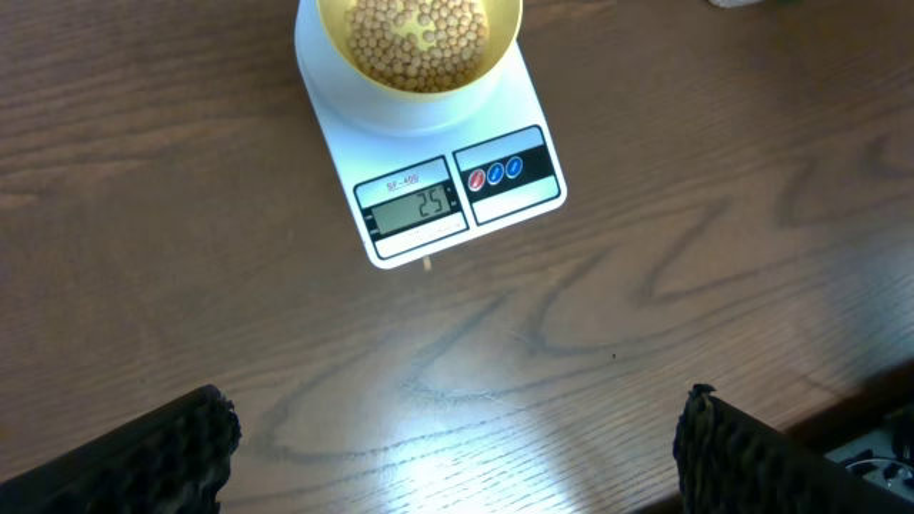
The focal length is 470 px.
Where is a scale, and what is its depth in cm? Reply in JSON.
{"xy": [449, 170], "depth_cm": 32.9}
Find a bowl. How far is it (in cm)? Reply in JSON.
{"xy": [503, 20], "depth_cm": 29.2}
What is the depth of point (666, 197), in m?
0.37
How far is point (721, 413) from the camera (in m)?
0.08
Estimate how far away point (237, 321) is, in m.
0.33
